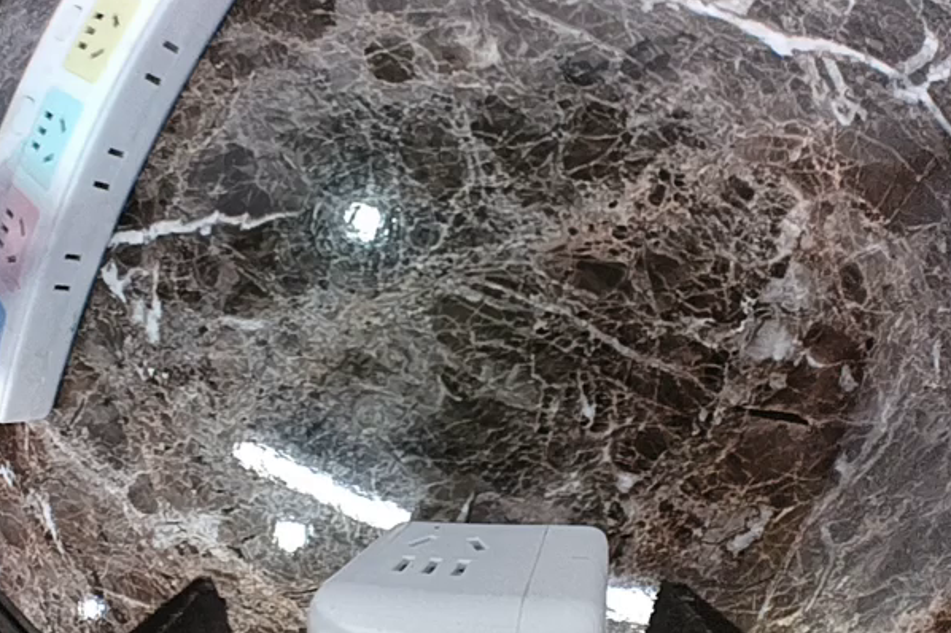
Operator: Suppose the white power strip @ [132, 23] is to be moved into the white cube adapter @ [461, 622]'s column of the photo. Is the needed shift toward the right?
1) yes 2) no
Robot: 1) yes
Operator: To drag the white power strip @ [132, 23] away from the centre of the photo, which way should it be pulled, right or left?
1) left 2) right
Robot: 1) left
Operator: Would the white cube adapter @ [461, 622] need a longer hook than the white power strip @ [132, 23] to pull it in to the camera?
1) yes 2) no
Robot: 2) no
